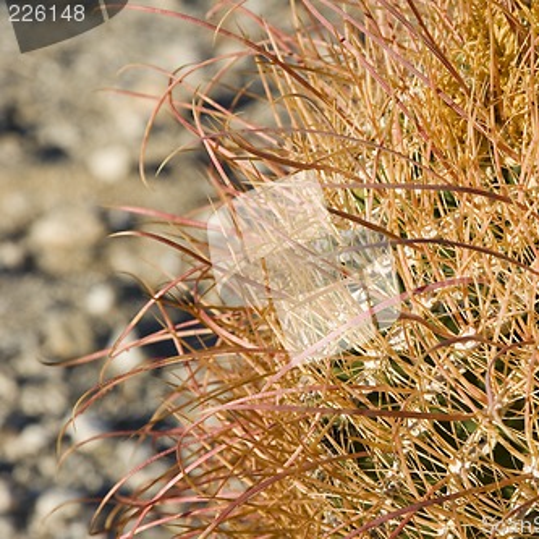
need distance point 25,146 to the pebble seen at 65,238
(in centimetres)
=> 7.8 centimetres
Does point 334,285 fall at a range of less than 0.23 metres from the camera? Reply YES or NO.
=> NO
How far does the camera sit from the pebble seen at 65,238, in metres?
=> 0.933 metres
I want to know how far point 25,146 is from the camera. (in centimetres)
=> 98.2 centimetres
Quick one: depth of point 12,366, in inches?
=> 34.5 inches
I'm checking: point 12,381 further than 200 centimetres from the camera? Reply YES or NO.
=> NO
